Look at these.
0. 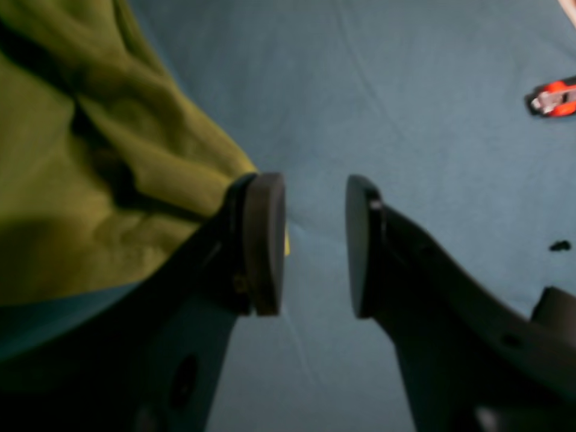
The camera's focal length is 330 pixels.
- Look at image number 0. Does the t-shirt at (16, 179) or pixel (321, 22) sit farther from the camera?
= pixel (321, 22)
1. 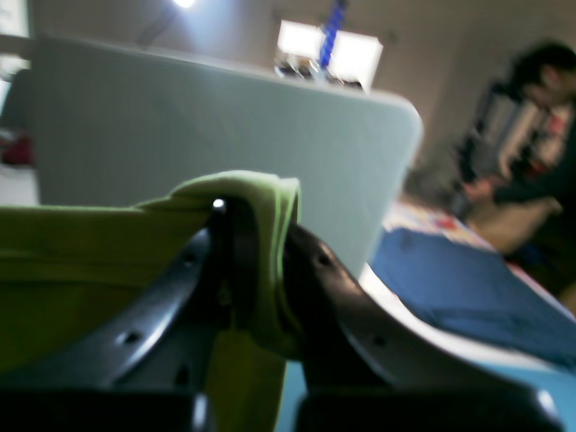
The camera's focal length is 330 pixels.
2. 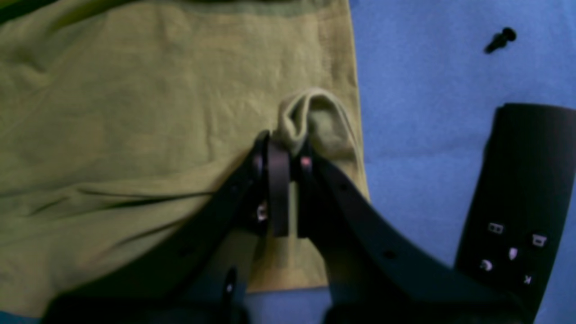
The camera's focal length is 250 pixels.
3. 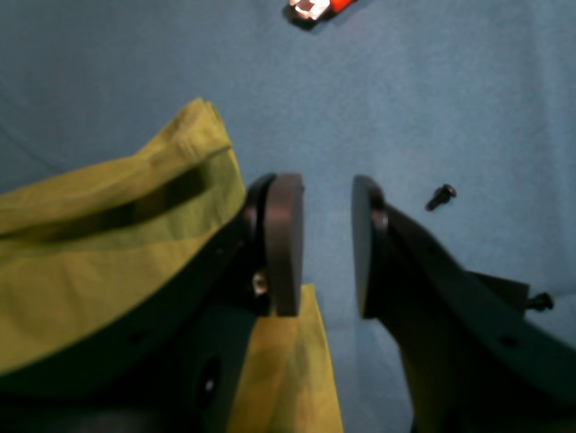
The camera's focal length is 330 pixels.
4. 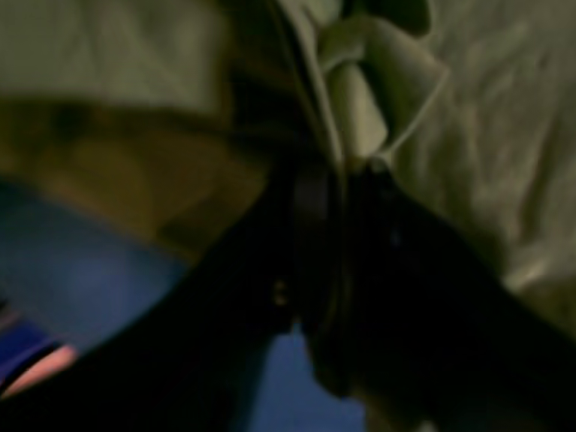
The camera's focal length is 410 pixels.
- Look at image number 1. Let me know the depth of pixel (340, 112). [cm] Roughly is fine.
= 66
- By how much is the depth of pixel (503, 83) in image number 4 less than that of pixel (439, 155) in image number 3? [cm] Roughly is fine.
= 5
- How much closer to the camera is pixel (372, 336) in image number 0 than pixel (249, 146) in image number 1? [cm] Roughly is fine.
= 44
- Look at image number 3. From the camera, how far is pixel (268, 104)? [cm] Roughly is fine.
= 19
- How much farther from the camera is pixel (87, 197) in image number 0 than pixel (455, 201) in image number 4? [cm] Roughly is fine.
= 5
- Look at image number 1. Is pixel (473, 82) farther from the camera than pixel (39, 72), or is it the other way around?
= pixel (473, 82)
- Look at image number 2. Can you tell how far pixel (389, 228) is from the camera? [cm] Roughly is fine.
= 6
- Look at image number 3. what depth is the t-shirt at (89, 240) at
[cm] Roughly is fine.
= 19
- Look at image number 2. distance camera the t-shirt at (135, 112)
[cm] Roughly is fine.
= 14
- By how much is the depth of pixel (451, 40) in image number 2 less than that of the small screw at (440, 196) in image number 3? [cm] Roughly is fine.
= 3
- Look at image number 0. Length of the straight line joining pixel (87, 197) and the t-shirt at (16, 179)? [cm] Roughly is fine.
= 3
